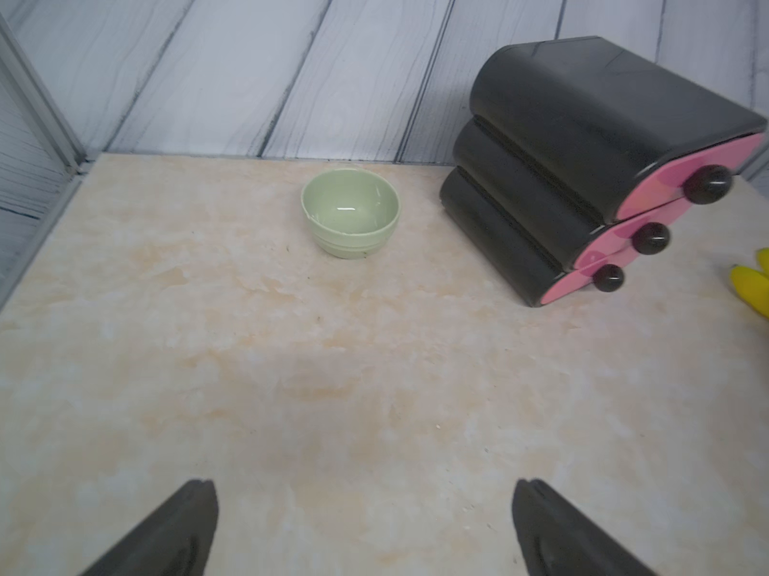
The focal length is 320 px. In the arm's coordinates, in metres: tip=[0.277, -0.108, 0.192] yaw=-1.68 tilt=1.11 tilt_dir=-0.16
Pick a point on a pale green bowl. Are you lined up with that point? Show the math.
Pale green bowl: at (346, 245)
Where the gripper would land if lowered straight down: (328, 528)
Error right in the picture ≈ 0.008 m
Error up in the picture ≈ 0.242 m
Picture right, in the arm's axes = (cos(yaw), sin(yaw)) = (cos(-1.68), sin(-1.68)) = (-0.109, -0.994)
Picture up, in the arm's axes = (-sin(yaw), cos(yaw)) = (0.994, -0.109)
Move = error right × picture right + error up × picture up = 0.008 × (-0.109, -0.994) + 0.242 × (0.994, -0.109) = (0.240, -0.034) m
Goal = tip + move = (0.277, -0.108) + (0.240, -0.034) = (0.517, -0.142) m
Length of the move = √(0.240² + (-0.034)²) = 0.242 m
Lined up (within 0.02 m)? 0.242 ≥ 0.02, so no
